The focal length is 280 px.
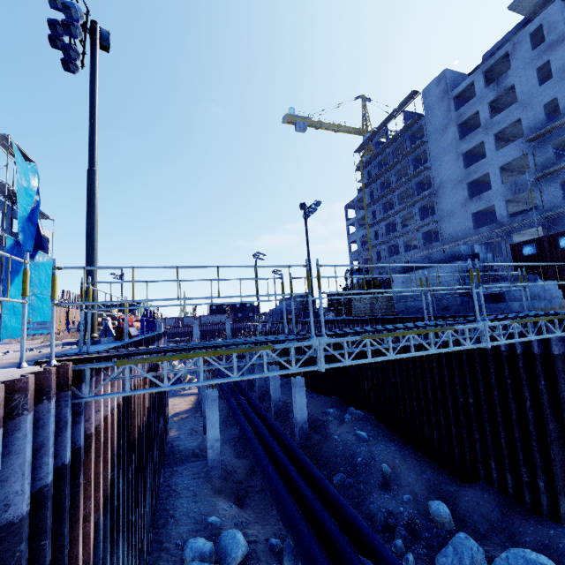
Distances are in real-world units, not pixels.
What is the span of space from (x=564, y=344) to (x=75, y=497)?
11.9m

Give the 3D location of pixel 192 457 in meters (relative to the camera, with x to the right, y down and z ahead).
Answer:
(-5.29, 10.24, 16.52)

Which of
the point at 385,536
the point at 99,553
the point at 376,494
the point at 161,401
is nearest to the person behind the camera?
the point at 99,553

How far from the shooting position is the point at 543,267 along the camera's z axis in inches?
860

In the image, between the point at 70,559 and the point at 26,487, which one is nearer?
the point at 26,487

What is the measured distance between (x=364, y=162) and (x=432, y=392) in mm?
49981

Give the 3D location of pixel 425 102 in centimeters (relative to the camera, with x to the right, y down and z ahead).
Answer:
(2115, -2649, 4166)

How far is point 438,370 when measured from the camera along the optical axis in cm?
1232

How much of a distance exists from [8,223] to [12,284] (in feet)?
21.5

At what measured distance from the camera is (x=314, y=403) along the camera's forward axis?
829 inches

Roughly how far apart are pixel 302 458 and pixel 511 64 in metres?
43.7

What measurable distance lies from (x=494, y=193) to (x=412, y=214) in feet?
50.4

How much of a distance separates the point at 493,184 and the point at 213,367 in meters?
39.8

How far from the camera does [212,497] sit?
1309cm

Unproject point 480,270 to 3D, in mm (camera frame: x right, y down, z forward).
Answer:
(8901, -535, 12688)

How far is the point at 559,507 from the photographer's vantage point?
8.46m

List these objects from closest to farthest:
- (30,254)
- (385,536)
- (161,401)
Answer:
(385,536) < (161,401) < (30,254)

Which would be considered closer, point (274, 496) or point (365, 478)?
point (274, 496)

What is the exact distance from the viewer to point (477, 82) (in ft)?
113

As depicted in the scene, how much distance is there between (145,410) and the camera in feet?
32.7

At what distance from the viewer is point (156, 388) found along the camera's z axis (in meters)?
4.07

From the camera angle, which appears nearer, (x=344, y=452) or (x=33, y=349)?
(x=33, y=349)

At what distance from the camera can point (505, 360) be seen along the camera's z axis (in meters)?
9.65
